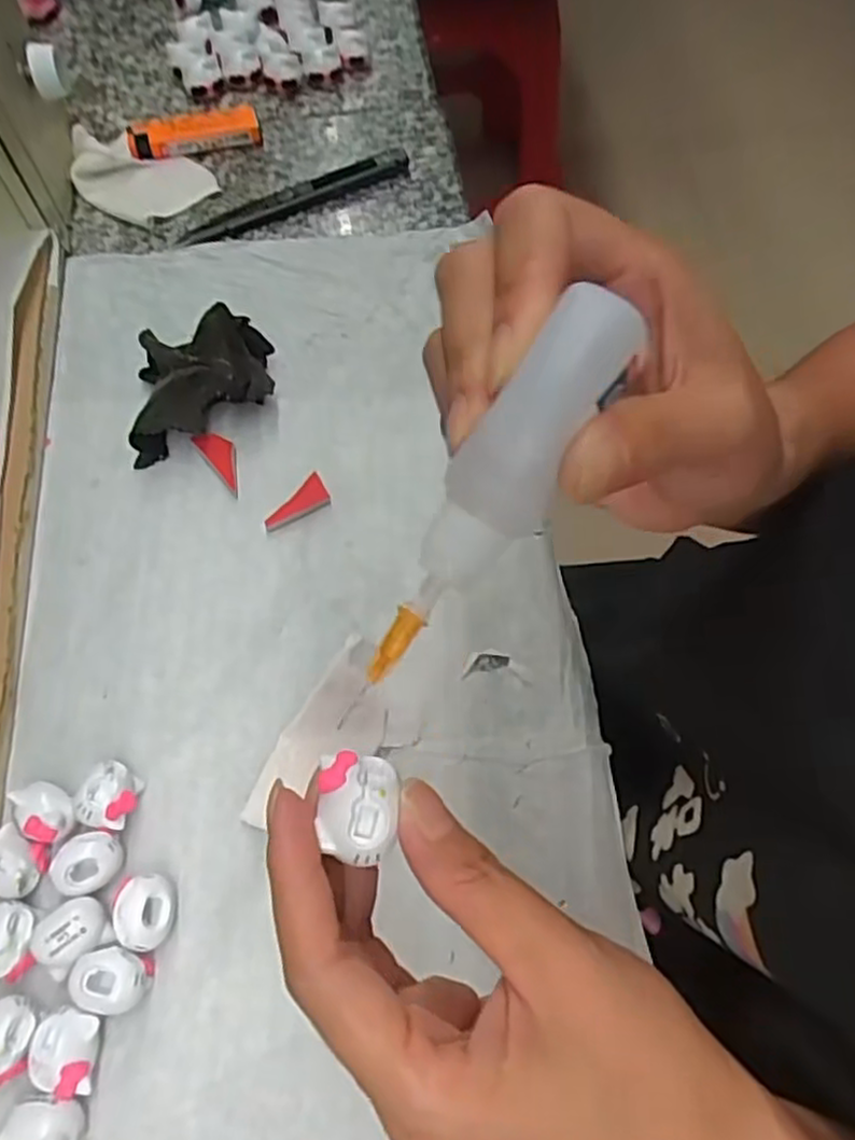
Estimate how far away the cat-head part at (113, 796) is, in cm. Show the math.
Endpoints: (124, 763), (86, 827)
Real size ≈ 2.9 cm
Size in pixels = √((124 - 86)² + (827 - 763)²) = 74 px
Focal length ≈ 780 px
Depth = focal length · real size / size in pixels = 780 · 2.9 / 74 = 30.6 cm
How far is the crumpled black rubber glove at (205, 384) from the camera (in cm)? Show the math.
Endpoints: (248, 318), (135, 469)
Real size ≈ 9.1 cm
Size in pixels = √((248 - 135)² + (469 - 318)²) = 189 px
Depth = focal length · real size / size in pixels = 780 · 9.1 / 189 = 37.6 cm
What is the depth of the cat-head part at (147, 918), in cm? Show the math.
Endpoints: (143, 875), (143, 953)
Real size ≈ 2.9 cm
Size in pixels = 953 - 875 = 78 px
Depth = focal length · real size / size in pixels = 780 · 2.9 / 78 = 29.0 cm
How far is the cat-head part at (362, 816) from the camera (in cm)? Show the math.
Endpoints: (356, 752), (356, 867)
Real size ≈ 2.7 cm
Size in pixels = 867 - 752 = 115 px
Depth = focal length · real size / size in pixels = 780 · 2.7 / 115 = 18.3 cm
